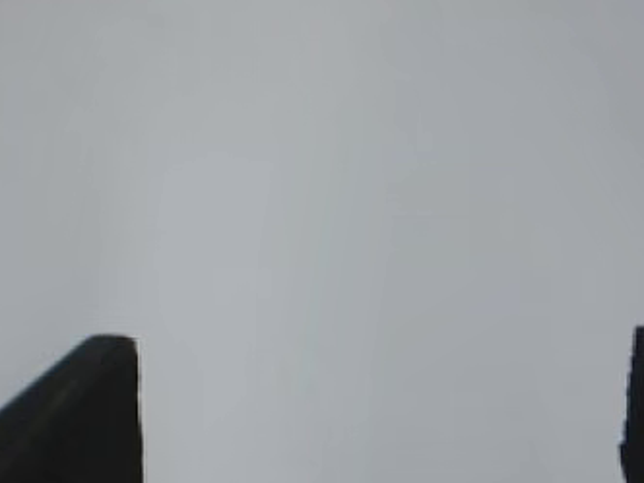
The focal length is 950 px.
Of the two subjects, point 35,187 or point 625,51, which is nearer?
point 35,187

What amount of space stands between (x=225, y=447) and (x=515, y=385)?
0.114 metres

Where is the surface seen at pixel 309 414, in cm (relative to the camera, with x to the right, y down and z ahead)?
(-0.5, 6.5, 36.6)

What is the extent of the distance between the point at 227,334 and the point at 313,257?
5.0 centimetres

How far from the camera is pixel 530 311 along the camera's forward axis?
1.288 ft

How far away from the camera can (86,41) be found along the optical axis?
0.468m

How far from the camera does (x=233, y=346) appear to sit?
0.381 metres

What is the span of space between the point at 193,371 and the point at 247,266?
0.168 ft

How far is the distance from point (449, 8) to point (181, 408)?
252mm

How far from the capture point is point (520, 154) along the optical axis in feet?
1.441

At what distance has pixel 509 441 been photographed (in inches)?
14.24

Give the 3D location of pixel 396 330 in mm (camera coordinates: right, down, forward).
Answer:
(30, 36, 386)

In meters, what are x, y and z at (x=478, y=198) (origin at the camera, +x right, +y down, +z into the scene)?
(0.070, -0.019, 0.424)

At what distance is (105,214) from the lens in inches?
16.25

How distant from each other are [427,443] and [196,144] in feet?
0.562

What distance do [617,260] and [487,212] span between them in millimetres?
60

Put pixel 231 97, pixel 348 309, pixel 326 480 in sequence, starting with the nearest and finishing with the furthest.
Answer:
pixel 326 480 < pixel 348 309 < pixel 231 97

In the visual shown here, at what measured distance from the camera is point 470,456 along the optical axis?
0.358m

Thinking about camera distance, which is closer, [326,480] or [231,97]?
[326,480]

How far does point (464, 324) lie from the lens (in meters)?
0.388

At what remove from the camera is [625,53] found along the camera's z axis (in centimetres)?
47.8

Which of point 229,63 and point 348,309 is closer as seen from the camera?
point 348,309

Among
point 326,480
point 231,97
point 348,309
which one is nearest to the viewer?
point 326,480
